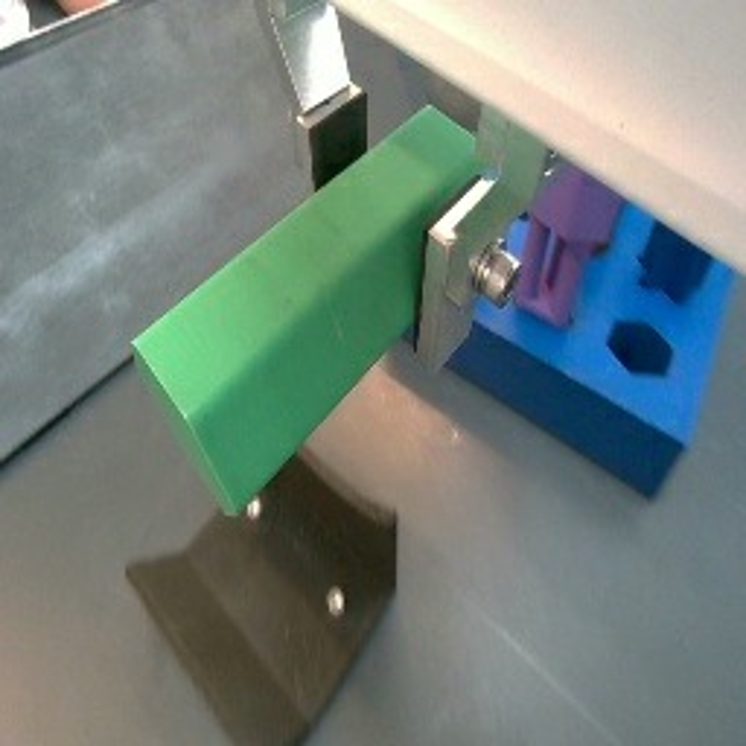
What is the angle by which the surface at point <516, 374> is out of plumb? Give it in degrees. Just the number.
1
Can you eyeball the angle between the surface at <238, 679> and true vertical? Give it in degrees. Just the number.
40
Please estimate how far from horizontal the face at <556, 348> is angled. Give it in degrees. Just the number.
0
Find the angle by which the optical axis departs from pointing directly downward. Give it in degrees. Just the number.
42
